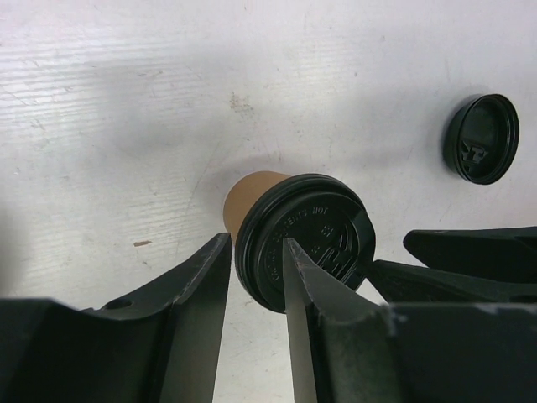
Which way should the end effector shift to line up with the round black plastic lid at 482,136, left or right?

right

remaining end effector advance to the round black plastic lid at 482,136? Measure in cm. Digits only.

20.0

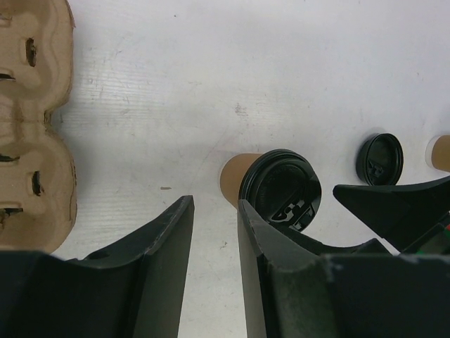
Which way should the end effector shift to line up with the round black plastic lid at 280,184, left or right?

right

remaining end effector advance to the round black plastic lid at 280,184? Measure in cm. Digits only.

7.5

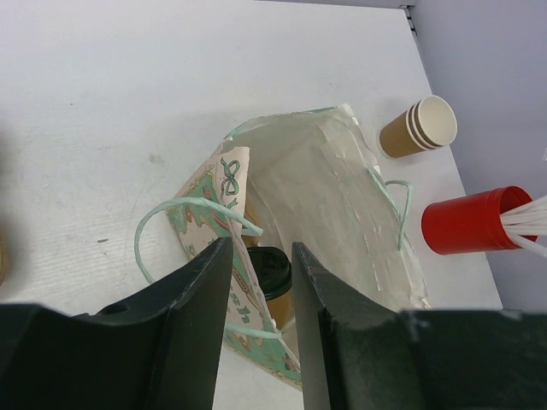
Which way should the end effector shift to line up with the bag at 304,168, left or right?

right

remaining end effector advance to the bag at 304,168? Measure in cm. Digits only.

17.7

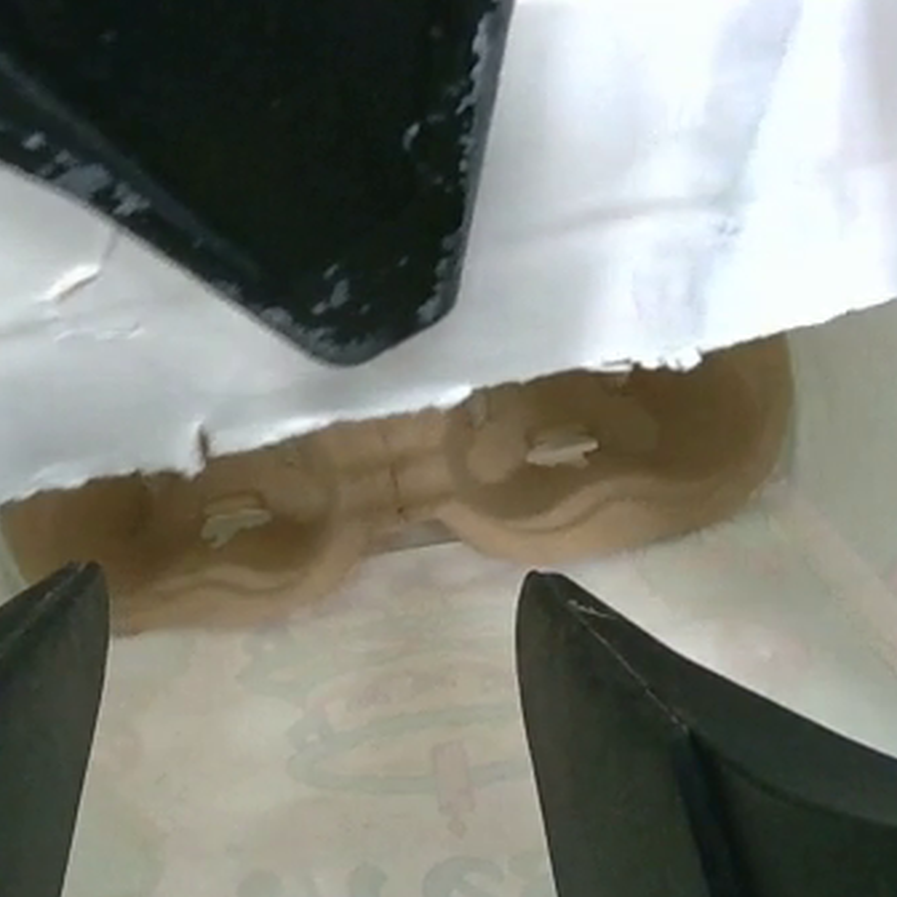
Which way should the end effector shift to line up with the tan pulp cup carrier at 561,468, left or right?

right

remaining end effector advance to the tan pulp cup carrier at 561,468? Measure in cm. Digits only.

10.3

